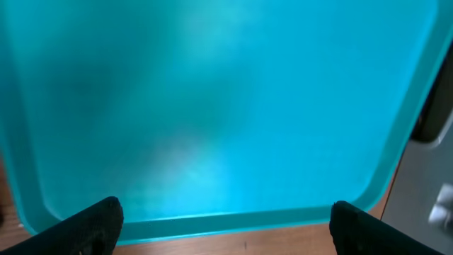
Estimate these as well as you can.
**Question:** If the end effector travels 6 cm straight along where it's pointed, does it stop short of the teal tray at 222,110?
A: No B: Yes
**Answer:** B: Yes

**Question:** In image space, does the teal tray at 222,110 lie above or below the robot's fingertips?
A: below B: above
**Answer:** B: above

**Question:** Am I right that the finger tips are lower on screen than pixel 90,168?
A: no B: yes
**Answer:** B: yes

